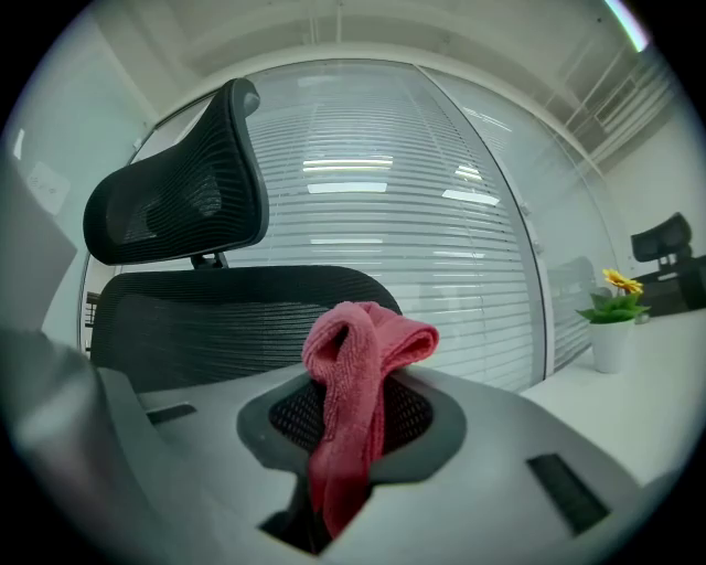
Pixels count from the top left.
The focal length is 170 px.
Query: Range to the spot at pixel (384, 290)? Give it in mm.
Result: Approximately 138 mm.
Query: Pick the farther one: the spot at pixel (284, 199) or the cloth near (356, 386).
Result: The spot at pixel (284, 199).
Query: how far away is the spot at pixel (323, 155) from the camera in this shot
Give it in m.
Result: Approximately 0.309 m.
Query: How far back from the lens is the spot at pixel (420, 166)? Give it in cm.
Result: Approximately 30.2 cm.
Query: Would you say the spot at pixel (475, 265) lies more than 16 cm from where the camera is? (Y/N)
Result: Y.
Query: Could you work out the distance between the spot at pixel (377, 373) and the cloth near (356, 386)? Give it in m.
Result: Approximately 0.012 m.
